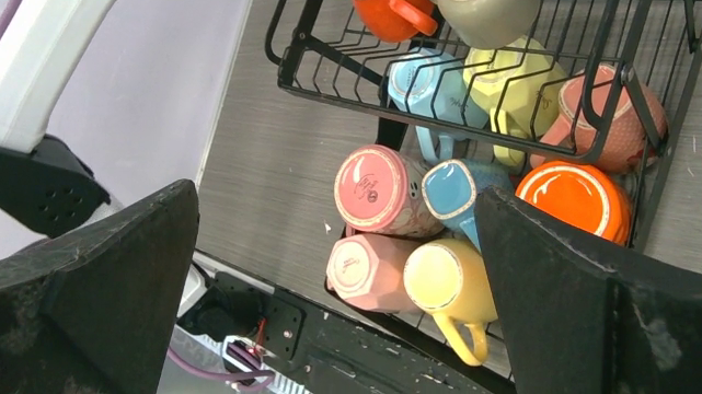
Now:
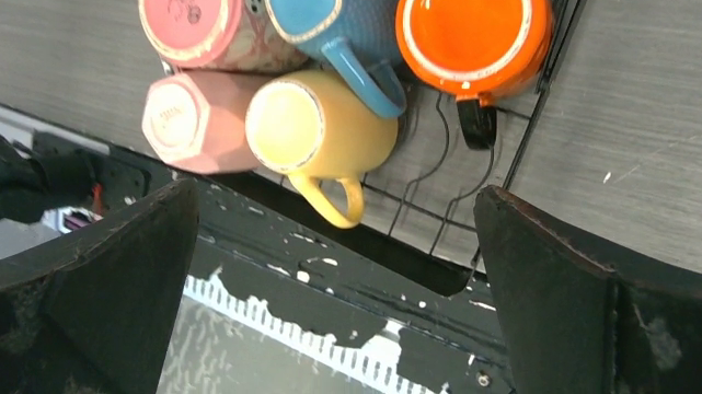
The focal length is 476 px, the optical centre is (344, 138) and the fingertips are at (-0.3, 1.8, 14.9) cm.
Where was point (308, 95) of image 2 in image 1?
[450, 256]
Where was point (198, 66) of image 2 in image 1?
[371, 230]
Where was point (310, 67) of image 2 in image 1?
[444, 236]
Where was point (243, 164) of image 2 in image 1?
[394, 306]
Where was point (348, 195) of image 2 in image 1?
[474, 339]
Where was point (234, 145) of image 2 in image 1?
[392, 289]
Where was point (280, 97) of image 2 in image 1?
[431, 256]
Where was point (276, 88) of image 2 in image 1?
[427, 249]
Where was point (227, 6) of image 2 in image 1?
[396, 192]
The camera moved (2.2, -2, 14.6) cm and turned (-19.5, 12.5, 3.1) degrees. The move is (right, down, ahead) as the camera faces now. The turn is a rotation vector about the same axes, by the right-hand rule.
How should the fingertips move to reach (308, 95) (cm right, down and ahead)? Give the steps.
In image 1: (450, 256)
Lens distortion: small
Without the rotation = (450, 256) rotated by (19.5, -12.5, -3.1) degrees = (344, 87)
Shift in x = 344 - 308 = 36 px
Pixels from centre = 344 - 344 = 0 px
Depth = (focal length × move right - pixels from centre × move ahead) / shift = (476 × 2.2 - 0 × 14.6) / 36 = (1047.2 - 0) / 36 = 1047.2 / 36 = 29.1 cm
Right of the camera = (x - centre x) × depth / focal length = (308 - 344) × 29.1 / 476 = -2.2 cm
Down from the camera = (y - centre y) × depth / focal length = (95 - 138) × 29.1 / 476 = -2.6 cm
From the fingertips = (right, down, depth) - fingertips = (-2.2, -2.6, 29.1) - (-0.3, 1.8, 14.9) = (-1.9, -4.4, 14.2) cm
Would the fingertips close on that exact spot? no
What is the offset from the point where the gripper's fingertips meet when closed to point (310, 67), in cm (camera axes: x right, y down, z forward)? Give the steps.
In image 1: (444, 236)
Lens distortion: small
Without the rotation = (444, 236) rotated by (19.5, -12.5, -3.1) degrees = (338, 69)
Shift in x = 338 - 310 = 28 px
Pixels from centre = 338 - 344 = -6 px
Depth = (focal length × move right - pixels from centre × move ahead) / shift = (476 × 2.2 - (-6) × 14.6) / 28 = (1047.2 - (-87.6)) / 28 = 1134.8 / 28 = 40.5 cm
Right of the camera = (x - centre x) × depth / focal length = (310 - 344) × 40.5 / 476 = -2.9 cm
Down from the camera = (y - centre y) × depth / focal length = (67 - 138) × 40.5 / 476 = -6.0 cm
From the fingertips = (right, down, depth) - fingertips = (-2.9, -6.0, 40.5) - (-0.3, 1.8, 14.9) = (-2.6, -7.8, 25.6) cm
Would the fingertips close on that exact spot? no
